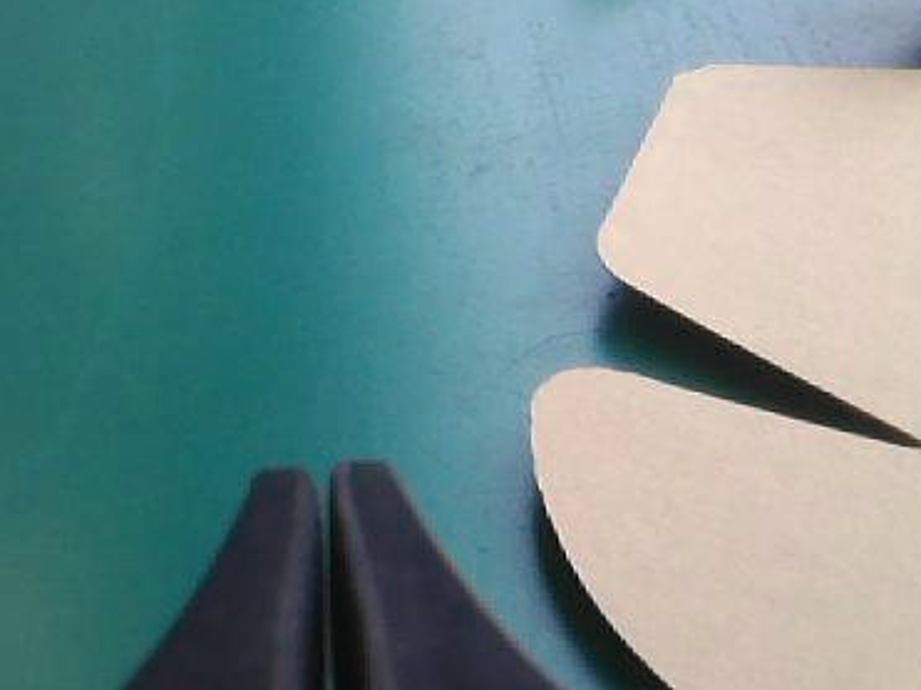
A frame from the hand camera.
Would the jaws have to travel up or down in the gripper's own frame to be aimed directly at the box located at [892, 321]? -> Down
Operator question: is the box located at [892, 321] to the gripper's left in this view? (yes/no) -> No
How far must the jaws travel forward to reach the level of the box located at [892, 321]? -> 22.7 centimetres
